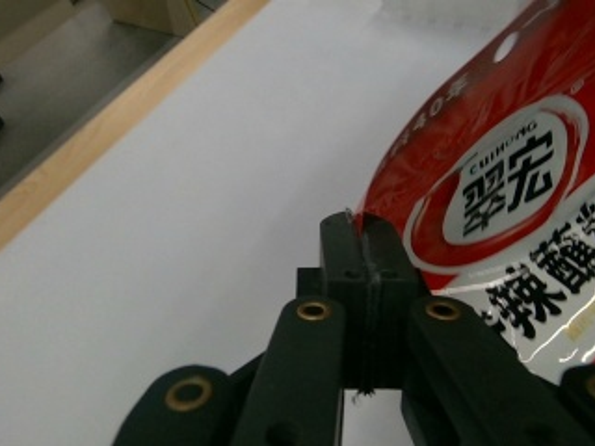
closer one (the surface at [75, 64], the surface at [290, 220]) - the surface at [290, 220]
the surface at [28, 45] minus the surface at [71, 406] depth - 941 mm
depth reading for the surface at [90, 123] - 432 mm
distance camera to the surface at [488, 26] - 349 mm
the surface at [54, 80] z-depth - 1663 mm
